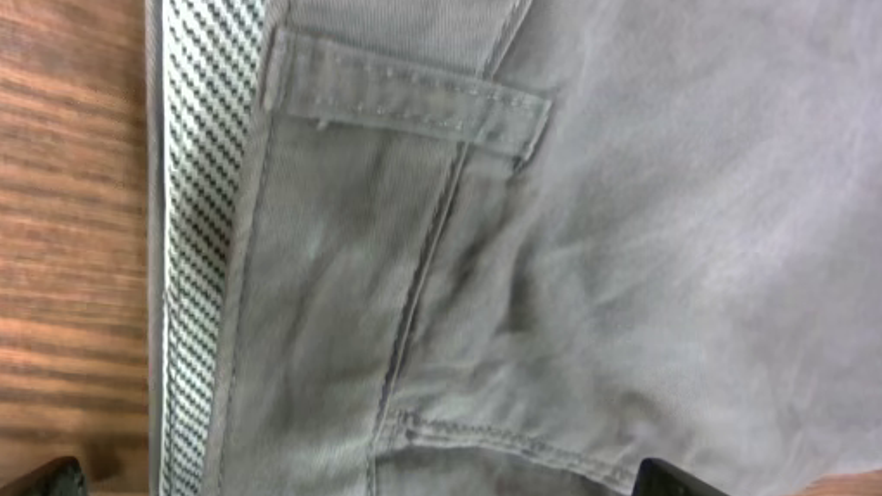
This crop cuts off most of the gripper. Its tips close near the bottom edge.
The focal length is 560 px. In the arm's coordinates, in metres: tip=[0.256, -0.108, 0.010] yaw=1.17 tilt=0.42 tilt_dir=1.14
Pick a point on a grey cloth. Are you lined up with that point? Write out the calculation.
Grey cloth: pixel (573, 254)
Spot straight below the gripper: (317, 413)
Offset right in the image ~ 0.063 m
Offset up in the image ~ 0.023 m
Image right, in the arm's axes = (cos(yaw), sin(yaw)) = (cos(1.17), sin(1.17)) = (0.390, 0.921)
Image up, in the arm's axes = (-sin(yaw), cos(yaw)) = (-0.921, 0.390)
Move = offset right * image right + offset up * image up = 0.063 * (0.390, 0.921) + 0.023 * (-0.921, 0.390) = (0.003, 0.067) m
New position = tip + move = (0.256, -0.108) + (0.003, 0.067) = (0.259, -0.041) m
Length of the move = sqrt(0.003**2 + 0.067**2) = 0.067 m
Lined up (within 0.02 m)? 0.067 >= 0.02, so no
